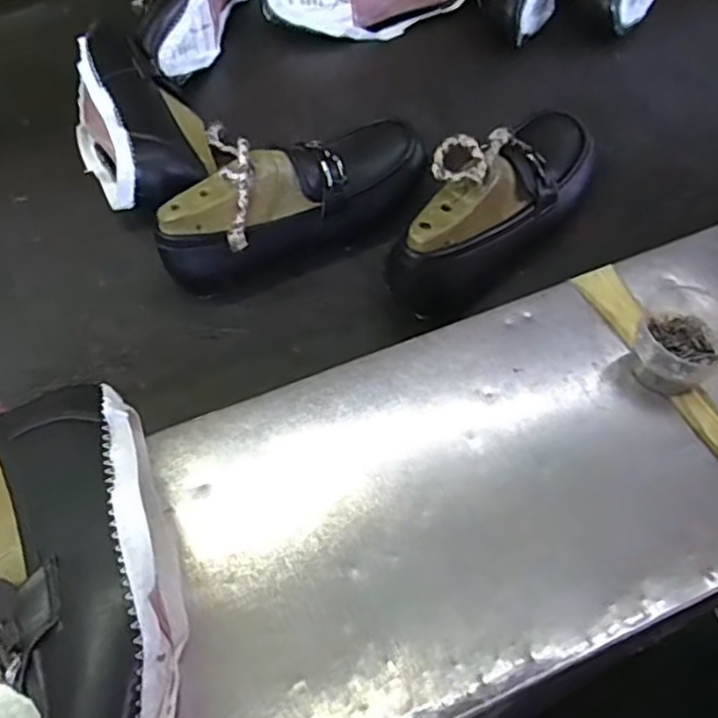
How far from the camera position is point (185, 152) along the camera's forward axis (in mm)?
582

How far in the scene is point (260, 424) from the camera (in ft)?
1.441

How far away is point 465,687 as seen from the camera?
0.361m

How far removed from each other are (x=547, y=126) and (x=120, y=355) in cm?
39.8

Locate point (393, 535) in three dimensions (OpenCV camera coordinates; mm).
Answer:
(20, 106, 404)

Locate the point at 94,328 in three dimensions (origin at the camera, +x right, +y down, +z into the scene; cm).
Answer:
(-21.4, -2.5, 52.6)

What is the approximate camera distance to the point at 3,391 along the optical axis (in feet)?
1.623

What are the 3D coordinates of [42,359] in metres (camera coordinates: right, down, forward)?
(-0.249, 0.000, 0.511)

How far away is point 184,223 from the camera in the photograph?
49.2 centimetres

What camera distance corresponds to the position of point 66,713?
0.928 ft

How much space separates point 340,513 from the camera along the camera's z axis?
41.0 centimetres

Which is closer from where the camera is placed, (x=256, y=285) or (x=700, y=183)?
(x=256, y=285)

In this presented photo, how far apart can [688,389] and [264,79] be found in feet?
1.694

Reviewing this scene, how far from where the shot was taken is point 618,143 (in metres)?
0.636

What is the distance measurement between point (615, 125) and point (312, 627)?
52.6 cm

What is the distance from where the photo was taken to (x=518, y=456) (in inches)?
16.92

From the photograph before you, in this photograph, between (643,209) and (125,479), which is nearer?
(125,479)

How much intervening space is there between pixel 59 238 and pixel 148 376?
0.173 meters

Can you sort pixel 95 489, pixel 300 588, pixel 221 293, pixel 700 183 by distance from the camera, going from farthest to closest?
pixel 700 183
pixel 221 293
pixel 300 588
pixel 95 489

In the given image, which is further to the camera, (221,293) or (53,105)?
(53,105)

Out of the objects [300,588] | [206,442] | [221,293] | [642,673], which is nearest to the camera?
[300,588]

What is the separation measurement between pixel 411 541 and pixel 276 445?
4.11 inches

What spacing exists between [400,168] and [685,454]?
1.017ft
